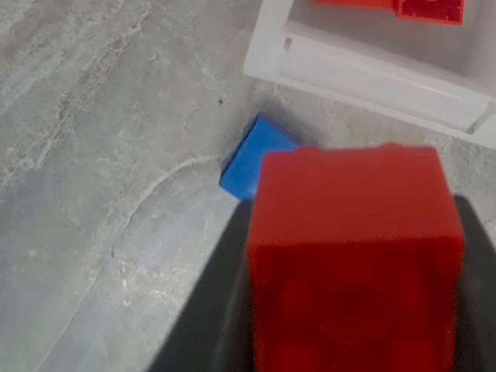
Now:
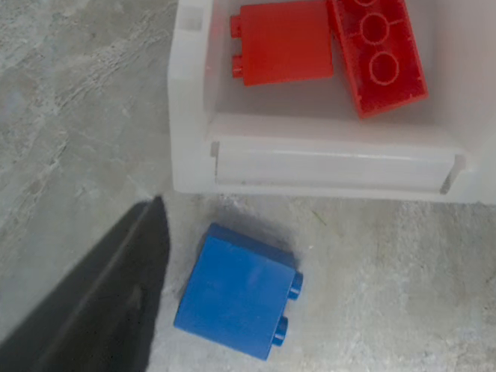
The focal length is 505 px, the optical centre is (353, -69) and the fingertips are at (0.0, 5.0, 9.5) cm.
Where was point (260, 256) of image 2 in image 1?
[300, 147]
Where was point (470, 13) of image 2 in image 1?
out of view
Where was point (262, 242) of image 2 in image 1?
[299, 138]
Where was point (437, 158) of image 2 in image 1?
[472, 100]
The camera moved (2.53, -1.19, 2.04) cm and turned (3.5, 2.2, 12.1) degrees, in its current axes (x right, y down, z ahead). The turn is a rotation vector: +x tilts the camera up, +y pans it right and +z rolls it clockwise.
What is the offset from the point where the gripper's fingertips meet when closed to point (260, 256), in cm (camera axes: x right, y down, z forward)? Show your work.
Match in image 1: (300, 147)
Lens distortion: small
With the camera's turn undone = (300, 147) rotated by (-3.5, -2.2, -12.1) degrees = (330, 194)
Parallax in x = 330 - 260 = 70 px
Pixels from centre = 330 - 353 = -23 px
Depth = (focal length × move right - pixels from centre × move ahead) / parallax = (505 × 2.53 - (-23) × 2.04) / 70 = (1277.65 - (-46.92)) / 70 = 1324.57 / 70 = 18.9 cm
Right of the camera ≈ -3.5 cm
Down from the camera ≈ 11.3 cm
Offset = (right, down, depth) - fingertips = (-3.5, 11.3, 18.9) - (0.0, 5.0, 9.5) = (-3.5, 6.3, 9.4) cm
If I closed now, would that point be between the fingertips? no
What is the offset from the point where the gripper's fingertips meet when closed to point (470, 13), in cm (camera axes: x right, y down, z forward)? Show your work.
Match in image 1: out of view, so can't triangulate
Depth ≈ 20.6 cm
Right of the camera ≈ 4.8 cm
Down from the camera ≈ 3.1 cm
Offset = (right, down, depth) - fingertips = (4.8, 3.1, 20.6) - (0.0, 5.0, 9.5) = (4.8, -1.9, 11.1) cm
If I closed now, would that point be between the fingertips? no
